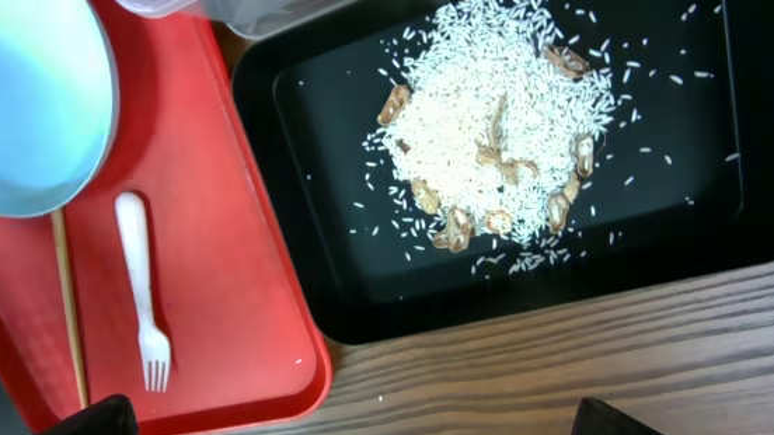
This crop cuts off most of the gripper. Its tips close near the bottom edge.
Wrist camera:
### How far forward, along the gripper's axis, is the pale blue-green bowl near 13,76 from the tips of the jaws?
10.4 inches

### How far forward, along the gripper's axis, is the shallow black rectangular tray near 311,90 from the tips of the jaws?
8.9 inches

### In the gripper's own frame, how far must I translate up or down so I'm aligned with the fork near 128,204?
1.3 inches down

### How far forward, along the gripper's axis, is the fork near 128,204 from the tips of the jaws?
9.3 inches

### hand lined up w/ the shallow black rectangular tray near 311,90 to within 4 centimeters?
no

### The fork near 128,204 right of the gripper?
no

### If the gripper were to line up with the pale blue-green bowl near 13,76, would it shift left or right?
left

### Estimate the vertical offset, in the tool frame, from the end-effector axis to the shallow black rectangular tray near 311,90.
1.8 inches up

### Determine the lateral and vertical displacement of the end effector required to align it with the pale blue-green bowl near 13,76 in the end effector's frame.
9.4 inches left, then 2.0 inches up

